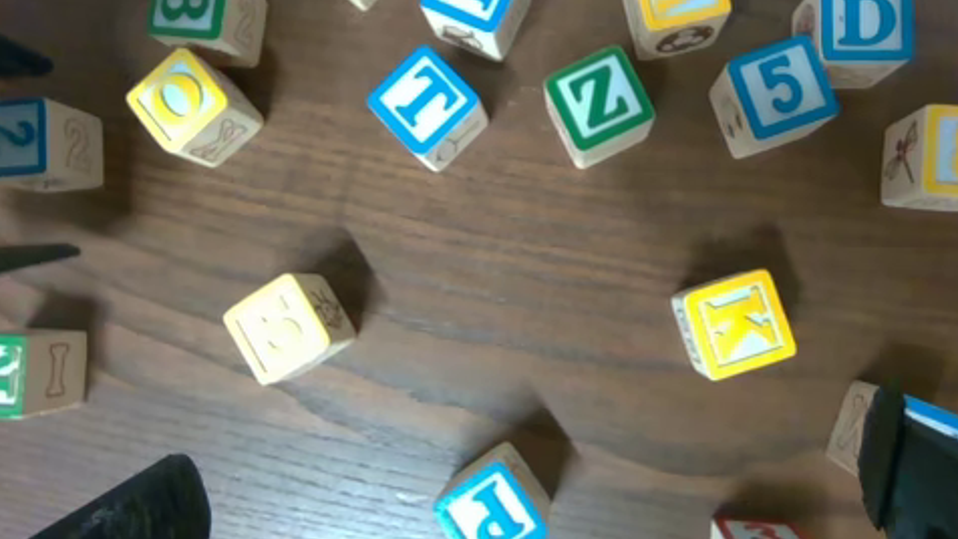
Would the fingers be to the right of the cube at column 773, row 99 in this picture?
No.

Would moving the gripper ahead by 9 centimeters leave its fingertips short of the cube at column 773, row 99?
Yes.

